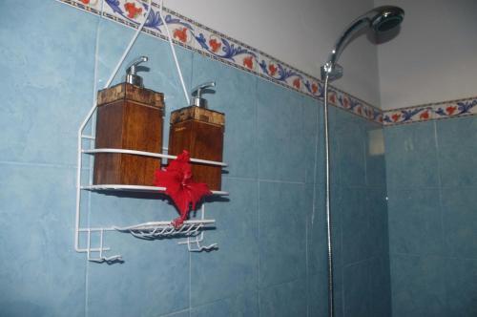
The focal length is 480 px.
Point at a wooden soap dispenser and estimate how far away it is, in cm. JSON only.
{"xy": [128, 131], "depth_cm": 73.0}
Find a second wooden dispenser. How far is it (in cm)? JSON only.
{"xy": [199, 137], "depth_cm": 83.0}
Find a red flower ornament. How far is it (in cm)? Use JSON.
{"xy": [181, 186], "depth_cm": 76.7}
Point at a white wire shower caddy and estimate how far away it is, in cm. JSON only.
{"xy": [135, 229], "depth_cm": 78.0}
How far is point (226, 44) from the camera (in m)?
1.007
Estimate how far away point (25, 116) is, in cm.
70.8
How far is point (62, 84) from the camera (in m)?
0.747
